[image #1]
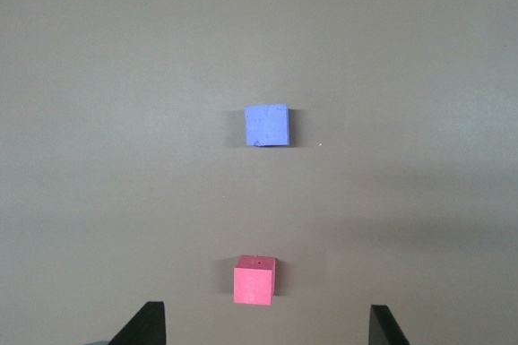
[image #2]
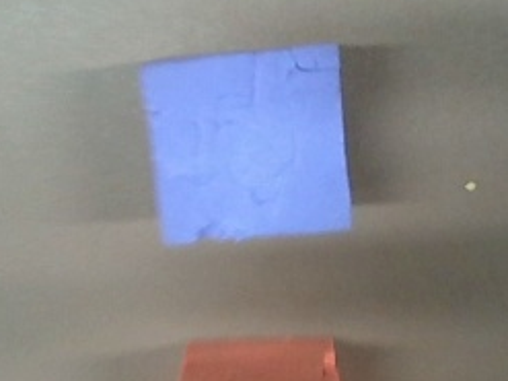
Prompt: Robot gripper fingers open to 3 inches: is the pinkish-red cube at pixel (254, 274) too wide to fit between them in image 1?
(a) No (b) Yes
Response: a

